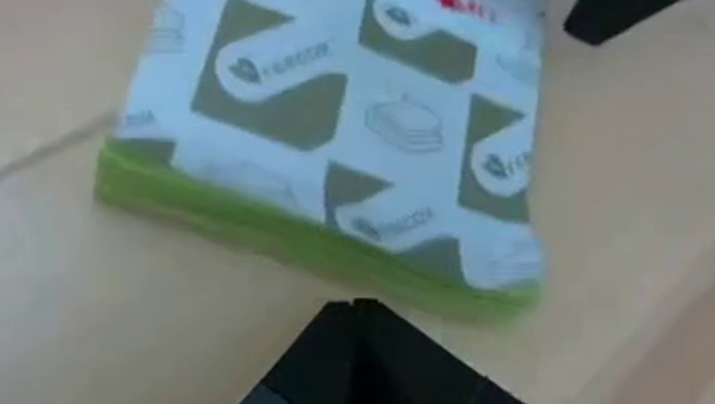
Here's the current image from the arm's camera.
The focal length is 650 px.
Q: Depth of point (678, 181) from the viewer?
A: 157 mm.
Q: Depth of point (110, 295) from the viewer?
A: 99 mm.
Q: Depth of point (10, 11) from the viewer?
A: 107 mm.
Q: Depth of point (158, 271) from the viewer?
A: 103 mm.
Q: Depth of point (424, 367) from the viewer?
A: 79 mm.
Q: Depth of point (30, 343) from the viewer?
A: 92 mm.
